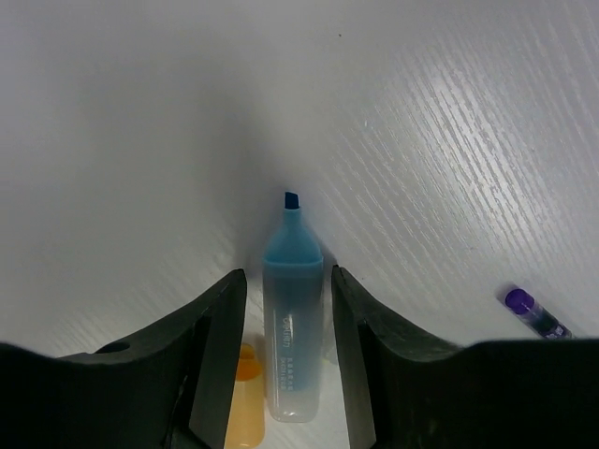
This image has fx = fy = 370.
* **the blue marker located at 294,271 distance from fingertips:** 8 millimeters.
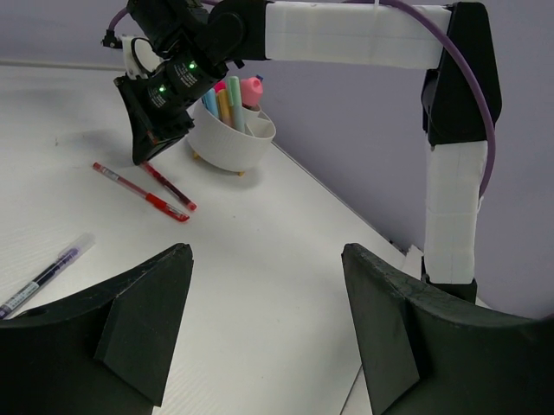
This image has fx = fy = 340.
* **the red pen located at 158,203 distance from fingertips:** 359 millimeters.
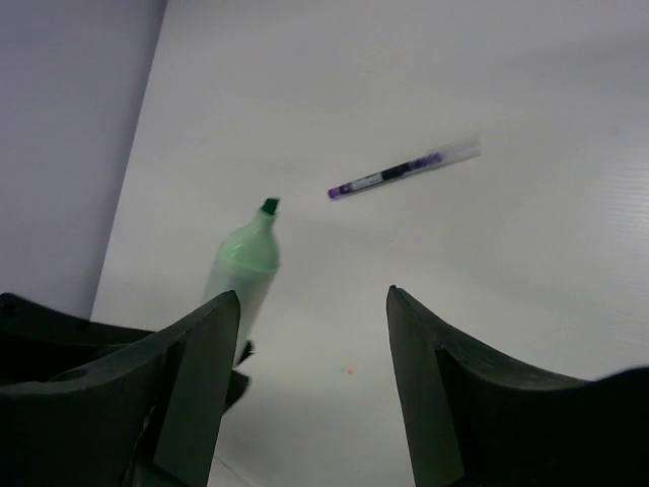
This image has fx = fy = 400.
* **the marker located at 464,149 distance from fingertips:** 212 millimeters.
